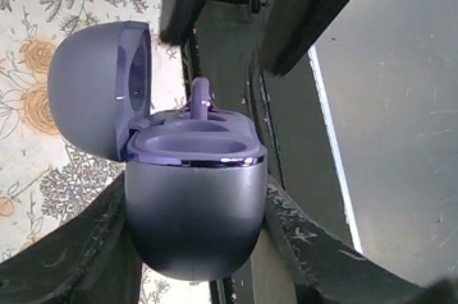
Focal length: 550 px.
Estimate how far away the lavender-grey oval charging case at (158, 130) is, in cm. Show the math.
Physical size ≈ 5.3 cm
Edge pixels: (92, 27), (243, 262)
Apparent size = √((243 - 92)² + (262 - 27)²) = 279 px
Depth = focal length · physical size / apparent size = 550 · 5.3 / 279 = 10.4 cm
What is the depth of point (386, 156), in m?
0.52
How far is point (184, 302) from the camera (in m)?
0.38
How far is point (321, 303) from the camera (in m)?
0.06
